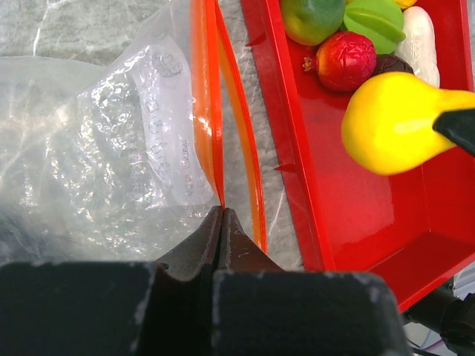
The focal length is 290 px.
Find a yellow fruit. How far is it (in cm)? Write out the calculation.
Pixel: (390, 136)
Opposite edges: (390, 174), (419, 79)
Size in pixels = sqrt((419 - 390)^2 + (174 - 79)^2) = 99 px
Actual size: about 6.9 cm
Distance from the camera = focal length * actual size / size in pixels = 290 * 6.9 / 99 = 20.2 cm
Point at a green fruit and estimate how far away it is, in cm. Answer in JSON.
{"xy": [375, 18], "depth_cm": 33.0}
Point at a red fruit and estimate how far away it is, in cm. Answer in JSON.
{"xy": [345, 61], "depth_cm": 31.5}
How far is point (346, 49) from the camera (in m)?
0.314
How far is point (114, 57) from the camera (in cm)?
28.1
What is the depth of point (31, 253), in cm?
26.9
